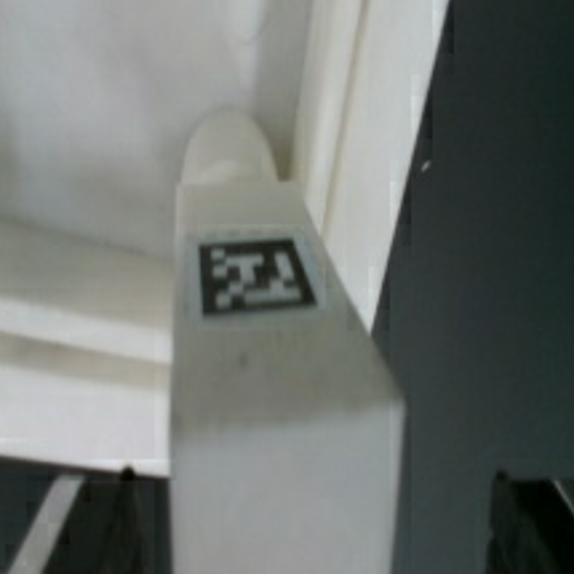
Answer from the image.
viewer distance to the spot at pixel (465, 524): 22cm
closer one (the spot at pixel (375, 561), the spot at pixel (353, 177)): the spot at pixel (375, 561)
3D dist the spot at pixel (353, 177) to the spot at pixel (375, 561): 7cm
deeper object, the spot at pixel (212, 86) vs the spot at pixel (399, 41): the spot at pixel (212, 86)
